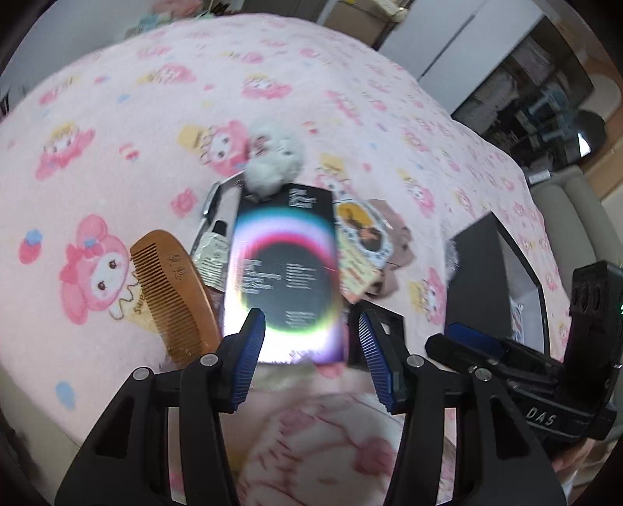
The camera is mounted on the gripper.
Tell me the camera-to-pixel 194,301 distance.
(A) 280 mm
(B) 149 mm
B

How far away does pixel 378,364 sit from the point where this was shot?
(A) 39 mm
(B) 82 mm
B

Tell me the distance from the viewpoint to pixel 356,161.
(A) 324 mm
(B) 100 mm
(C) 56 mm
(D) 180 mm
A

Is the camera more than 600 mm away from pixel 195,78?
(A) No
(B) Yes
A

